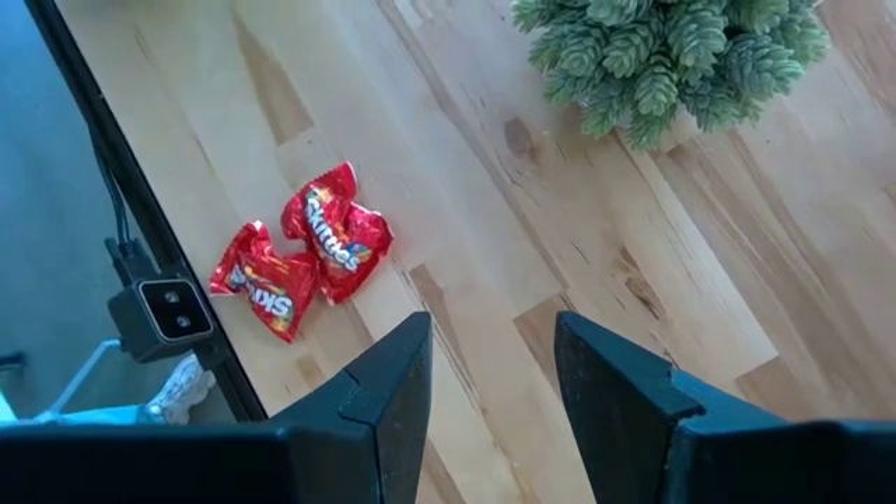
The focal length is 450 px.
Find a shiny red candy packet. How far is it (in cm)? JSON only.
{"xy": [275, 279], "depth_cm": 29.9}
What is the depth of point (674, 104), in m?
0.216
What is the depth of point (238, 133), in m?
0.332
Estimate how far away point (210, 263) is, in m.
0.330
